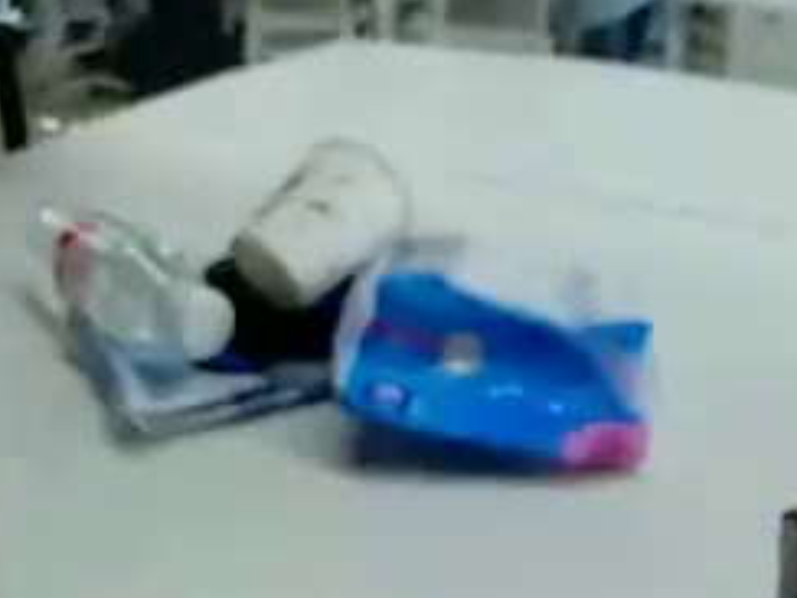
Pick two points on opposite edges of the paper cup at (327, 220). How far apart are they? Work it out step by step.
Physical size ≈ 9.5 cm
Edge pixels: (258, 290), (385, 163)
Size in pixels = √((385 - 258)² + (290 - 163)²) = 180 px
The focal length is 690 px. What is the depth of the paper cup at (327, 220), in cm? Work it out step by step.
Depth = focal length × physical size / size in pixels = 690 × 9.5 / 180 = 36.4 cm
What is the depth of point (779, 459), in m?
0.256
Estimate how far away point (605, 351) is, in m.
0.293
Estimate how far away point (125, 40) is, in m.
3.595
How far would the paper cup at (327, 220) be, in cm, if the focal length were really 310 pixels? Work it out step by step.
Depth = focal length × physical size / size in pixels = 310 × 9.5 / 180 = 16.4 cm
